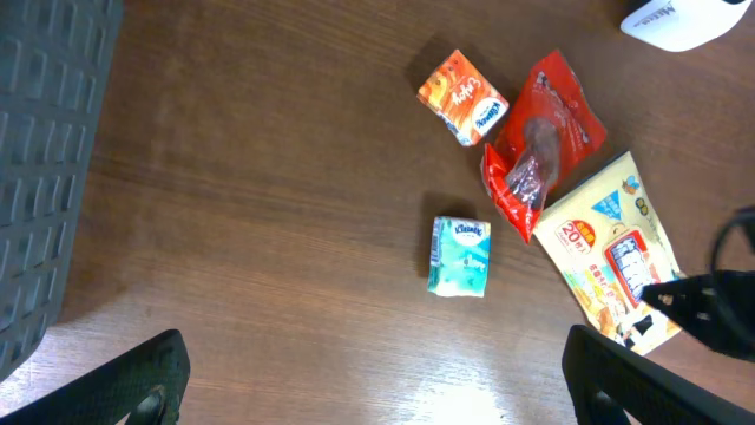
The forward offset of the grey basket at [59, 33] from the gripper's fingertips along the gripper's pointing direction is 189 mm.
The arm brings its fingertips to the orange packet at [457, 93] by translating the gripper 72 mm to the right, 16 mm up and 292 mm forward.
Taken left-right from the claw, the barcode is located 59 mm to the right.
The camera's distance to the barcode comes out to 370 mm.
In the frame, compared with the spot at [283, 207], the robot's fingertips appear lower.
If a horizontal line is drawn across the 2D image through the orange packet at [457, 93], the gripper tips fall below it.
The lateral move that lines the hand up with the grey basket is 197 mm to the left.
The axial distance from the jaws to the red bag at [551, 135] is 292 mm.
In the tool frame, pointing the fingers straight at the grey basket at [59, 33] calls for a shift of 197 mm to the left and 69 mm up.
